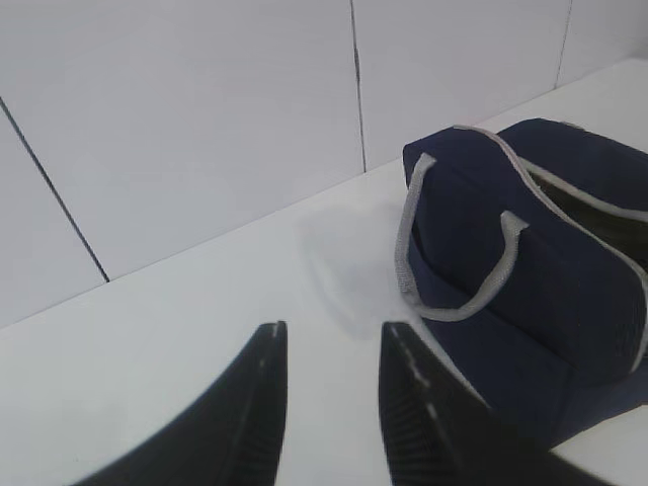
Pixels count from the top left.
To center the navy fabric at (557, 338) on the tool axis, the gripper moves 15.3 cm right and 11.9 cm down.
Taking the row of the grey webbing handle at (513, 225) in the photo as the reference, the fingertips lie below it.
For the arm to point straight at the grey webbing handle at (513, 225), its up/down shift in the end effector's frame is 5.0 cm down.
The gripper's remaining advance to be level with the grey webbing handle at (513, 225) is 22.2 cm.
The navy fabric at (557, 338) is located 27.0 cm from the end effector's fingertips.
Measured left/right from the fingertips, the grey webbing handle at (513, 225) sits 12.7 cm right.
